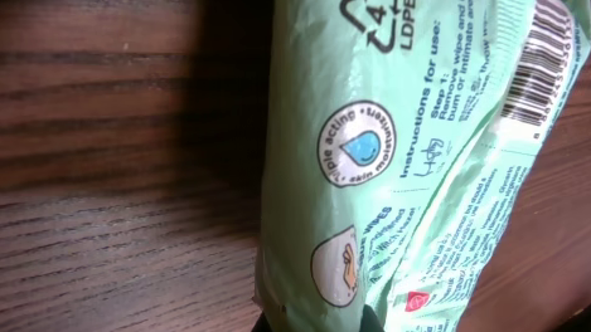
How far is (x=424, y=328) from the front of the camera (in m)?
0.093

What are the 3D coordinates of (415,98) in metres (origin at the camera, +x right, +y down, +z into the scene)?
(0.018, -0.010, 0.060)

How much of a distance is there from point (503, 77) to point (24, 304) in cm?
11.0

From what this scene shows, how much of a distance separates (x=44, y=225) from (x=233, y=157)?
0.133 ft

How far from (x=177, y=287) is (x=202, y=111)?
5.2 centimetres

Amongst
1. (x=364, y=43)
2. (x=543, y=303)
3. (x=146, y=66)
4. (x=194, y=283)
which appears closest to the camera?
(x=364, y=43)

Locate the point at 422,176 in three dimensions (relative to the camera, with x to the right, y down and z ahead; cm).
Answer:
(2.2, 0.2, 6.9)

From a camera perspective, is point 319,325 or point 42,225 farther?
point 42,225

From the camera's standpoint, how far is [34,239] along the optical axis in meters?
0.083

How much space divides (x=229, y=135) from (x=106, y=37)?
32mm

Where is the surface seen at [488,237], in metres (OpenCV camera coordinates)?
(0.044, 0.016, 0.091)

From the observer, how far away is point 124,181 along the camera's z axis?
0.086m

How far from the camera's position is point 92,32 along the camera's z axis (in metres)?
0.069

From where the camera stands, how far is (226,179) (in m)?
0.098

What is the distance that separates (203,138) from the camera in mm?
90

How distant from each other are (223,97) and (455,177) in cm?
5.0

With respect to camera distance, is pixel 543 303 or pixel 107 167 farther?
pixel 543 303

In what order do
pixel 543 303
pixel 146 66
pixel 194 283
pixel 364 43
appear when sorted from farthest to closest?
1. pixel 543 303
2. pixel 194 283
3. pixel 146 66
4. pixel 364 43

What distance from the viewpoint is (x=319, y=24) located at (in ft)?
0.168

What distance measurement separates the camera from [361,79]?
0.054 meters

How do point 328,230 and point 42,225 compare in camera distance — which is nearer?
point 328,230

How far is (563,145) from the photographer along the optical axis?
18.4cm

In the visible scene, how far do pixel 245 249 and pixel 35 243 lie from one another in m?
0.050
